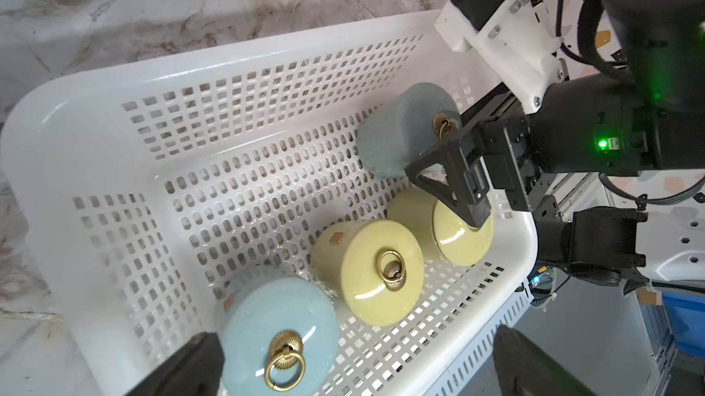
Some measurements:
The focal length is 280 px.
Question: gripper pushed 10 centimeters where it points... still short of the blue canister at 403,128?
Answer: Yep.

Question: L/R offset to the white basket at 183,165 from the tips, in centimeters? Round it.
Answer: 15 centimeters to the left, roughly.

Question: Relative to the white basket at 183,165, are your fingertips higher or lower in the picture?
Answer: The fingertips are lower in the picture.

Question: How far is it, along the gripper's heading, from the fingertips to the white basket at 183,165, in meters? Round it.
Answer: About 0.16 meters along the axis.

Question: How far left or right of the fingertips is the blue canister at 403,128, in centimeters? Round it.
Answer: For the blue canister at 403,128: 4 centimeters to the right.

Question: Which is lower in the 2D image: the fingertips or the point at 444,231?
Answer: The fingertips are lower in the 2D image.

